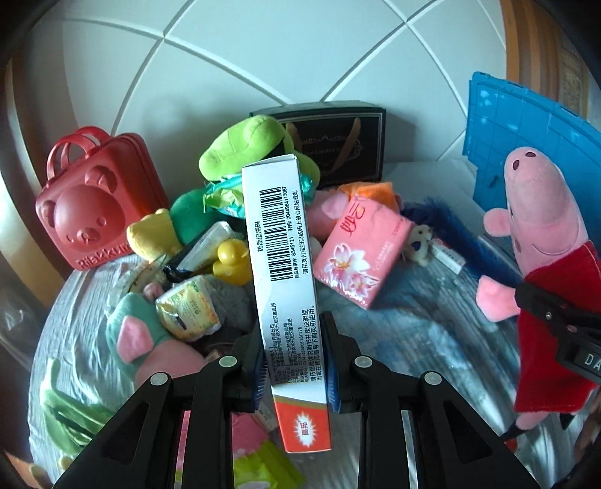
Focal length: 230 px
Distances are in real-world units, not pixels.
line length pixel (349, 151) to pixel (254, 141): 0.25 meters
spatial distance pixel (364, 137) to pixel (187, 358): 0.49 meters
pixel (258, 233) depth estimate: 0.08 meters
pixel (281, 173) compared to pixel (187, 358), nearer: pixel (281, 173)
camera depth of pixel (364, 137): 0.42 meters
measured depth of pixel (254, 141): 0.26 meters
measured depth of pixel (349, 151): 0.43 meters
